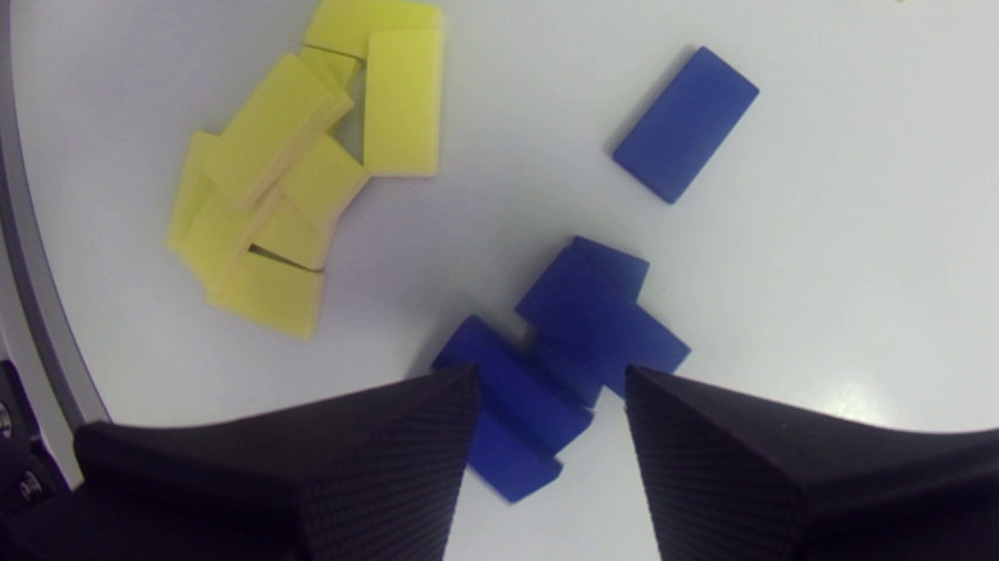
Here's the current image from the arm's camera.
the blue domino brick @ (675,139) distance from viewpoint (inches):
5.5
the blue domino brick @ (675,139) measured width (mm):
21
